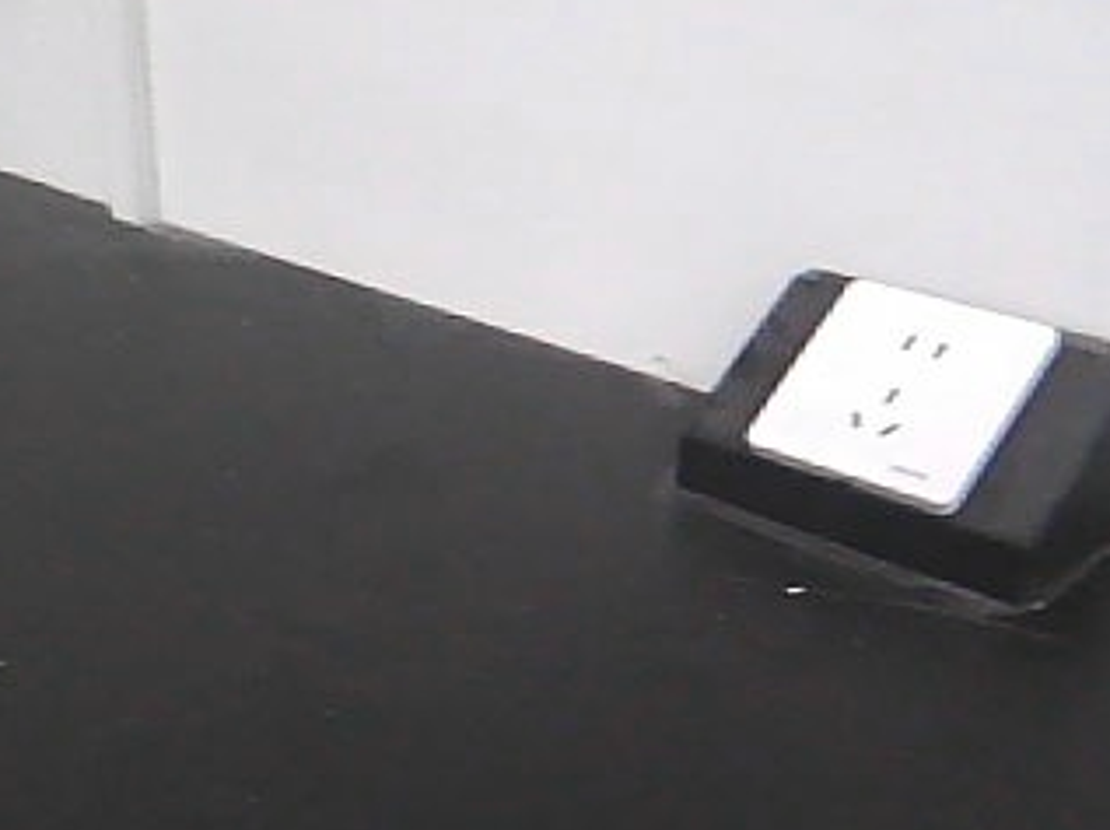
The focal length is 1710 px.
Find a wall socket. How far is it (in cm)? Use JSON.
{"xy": [905, 390], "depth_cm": 63.4}
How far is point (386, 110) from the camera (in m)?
0.839
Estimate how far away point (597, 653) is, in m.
0.573
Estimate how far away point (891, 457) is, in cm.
62.1
